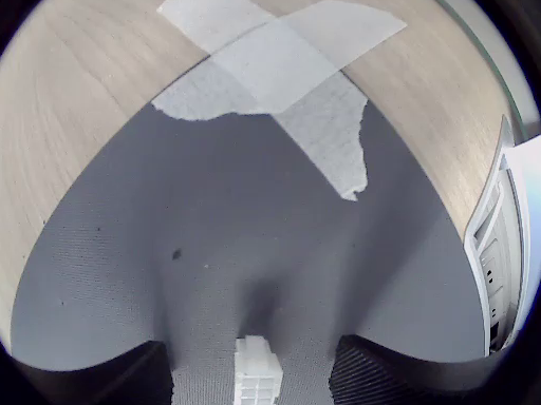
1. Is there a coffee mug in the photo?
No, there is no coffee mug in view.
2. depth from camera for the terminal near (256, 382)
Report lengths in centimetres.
6.1 centimetres.
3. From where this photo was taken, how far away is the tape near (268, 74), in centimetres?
8.6 centimetres.
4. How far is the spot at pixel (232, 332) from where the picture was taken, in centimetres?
8.2 centimetres.
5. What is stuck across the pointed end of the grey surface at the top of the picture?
It is pale tape, laid in overlapping strips.
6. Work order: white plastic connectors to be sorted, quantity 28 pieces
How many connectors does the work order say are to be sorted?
The work order says 28 pieces are to be sorted.
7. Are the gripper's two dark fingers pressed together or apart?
The two fingers are apart, with a gap between them.
